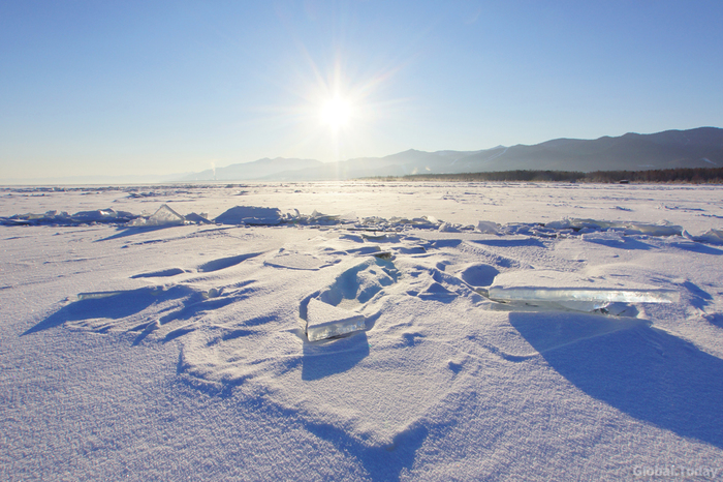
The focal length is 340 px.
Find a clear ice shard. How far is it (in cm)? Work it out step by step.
Pixel: (583, 295)
Edges: (488, 293), (680, 297)
Span in the image = sqrt((680 - 488)**2 + (297 - 293)**2) = 192 px
Physical span ~ 130.0 cm
Depth = focal length * physical span / span in the image = 340 * 130.0 / 192 = 230.2 cm
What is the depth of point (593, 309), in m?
2.35
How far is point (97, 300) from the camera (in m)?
2.60
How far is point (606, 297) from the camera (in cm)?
227.7
